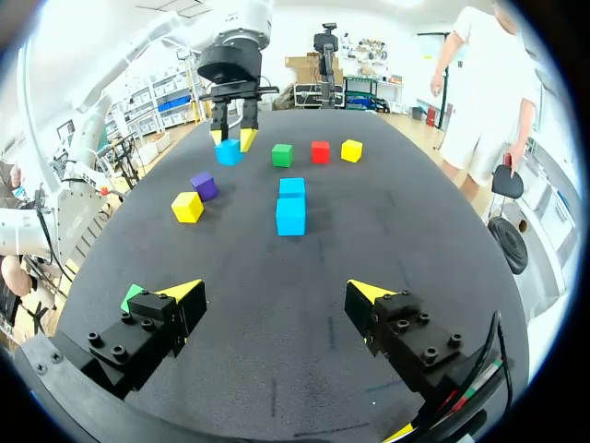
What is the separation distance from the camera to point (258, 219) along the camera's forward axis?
0.242m

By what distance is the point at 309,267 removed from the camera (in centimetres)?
18.6

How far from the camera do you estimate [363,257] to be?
186 millimetres

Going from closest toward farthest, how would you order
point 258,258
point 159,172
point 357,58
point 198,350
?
point 198,350, point 258,258, point 159,172, point 357,58

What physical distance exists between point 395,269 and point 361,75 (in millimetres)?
4666

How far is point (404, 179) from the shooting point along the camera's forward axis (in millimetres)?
285

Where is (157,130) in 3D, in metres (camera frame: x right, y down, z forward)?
(-2.577, -1.734, 3.154)

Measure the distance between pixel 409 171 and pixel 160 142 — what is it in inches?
132.33

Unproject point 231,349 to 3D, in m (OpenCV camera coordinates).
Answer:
(-0.041, 0.111, 0.129)

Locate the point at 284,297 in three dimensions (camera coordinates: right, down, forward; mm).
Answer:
(2, 74, 164)

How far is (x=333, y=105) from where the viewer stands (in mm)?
2290

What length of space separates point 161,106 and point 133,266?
191.45 inches

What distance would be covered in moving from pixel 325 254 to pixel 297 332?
0.282 feet

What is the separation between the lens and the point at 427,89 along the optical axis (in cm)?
312.0

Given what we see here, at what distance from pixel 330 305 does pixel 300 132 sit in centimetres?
41.9

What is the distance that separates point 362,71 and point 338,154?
14.617 ft

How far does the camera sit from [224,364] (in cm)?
11.8

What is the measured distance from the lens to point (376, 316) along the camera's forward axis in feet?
0.217

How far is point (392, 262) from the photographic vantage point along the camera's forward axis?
177 millimetres

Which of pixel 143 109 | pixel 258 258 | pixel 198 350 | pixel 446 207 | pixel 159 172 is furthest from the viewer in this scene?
pixel 143 109

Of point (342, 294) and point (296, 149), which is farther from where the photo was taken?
point (296, 149)

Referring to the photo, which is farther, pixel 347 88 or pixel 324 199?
pixel 347 88

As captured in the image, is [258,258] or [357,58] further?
[357,58]
